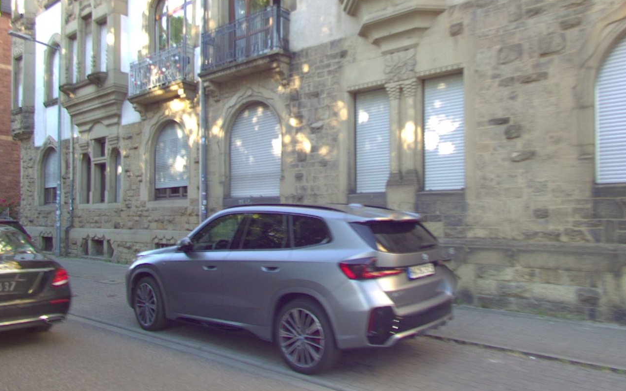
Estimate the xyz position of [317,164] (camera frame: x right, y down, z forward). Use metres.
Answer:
(0.07, -0.58, 9.58)

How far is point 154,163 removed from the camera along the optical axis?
13488 mm

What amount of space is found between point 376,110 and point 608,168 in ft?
12.5

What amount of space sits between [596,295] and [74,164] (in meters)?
15.4

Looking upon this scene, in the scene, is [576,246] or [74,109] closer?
[576,246]

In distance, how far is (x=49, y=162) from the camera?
58.6 ft

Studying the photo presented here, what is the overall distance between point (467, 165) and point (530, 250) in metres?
1.64

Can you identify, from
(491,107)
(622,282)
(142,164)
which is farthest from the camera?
(142,164)

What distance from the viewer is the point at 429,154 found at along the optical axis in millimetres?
8395

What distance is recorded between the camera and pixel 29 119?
1837 cm

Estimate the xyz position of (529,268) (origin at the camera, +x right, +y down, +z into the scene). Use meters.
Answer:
(3.01, 1.00, 7.00)

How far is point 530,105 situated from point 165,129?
928cm

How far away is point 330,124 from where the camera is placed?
943cm

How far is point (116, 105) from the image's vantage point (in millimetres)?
14075

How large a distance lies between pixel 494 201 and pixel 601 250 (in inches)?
58.8

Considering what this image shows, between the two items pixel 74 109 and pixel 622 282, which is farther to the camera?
pixel 74 109

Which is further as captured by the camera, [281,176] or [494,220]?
[281,176]

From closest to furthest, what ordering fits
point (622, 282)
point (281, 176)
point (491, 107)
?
point (622, 282), point (491, 107), point (281, 176)

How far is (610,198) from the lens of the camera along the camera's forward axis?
6.54 meters

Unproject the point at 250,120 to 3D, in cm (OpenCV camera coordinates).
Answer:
(-145, -166, 1115)

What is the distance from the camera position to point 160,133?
522 inches

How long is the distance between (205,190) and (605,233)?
26.8 ft

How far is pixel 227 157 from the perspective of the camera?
1149 cm
